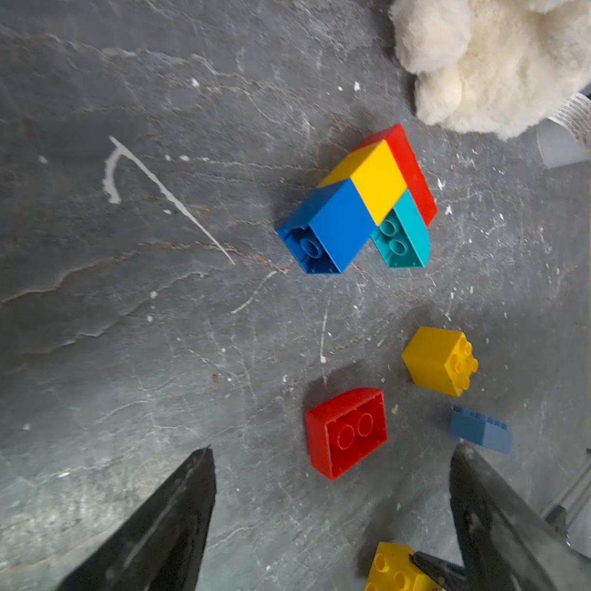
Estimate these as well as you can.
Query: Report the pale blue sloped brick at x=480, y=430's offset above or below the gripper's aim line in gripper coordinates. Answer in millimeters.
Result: down: 145
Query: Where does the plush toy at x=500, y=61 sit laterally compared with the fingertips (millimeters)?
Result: right: 119
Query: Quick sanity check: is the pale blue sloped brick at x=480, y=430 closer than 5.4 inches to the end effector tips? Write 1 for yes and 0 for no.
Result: 0
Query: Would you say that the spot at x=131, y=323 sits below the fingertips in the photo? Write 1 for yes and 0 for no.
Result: 0
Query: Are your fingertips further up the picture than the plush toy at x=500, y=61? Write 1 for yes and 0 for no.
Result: 0
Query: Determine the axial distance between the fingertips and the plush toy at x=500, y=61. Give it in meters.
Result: 0.213
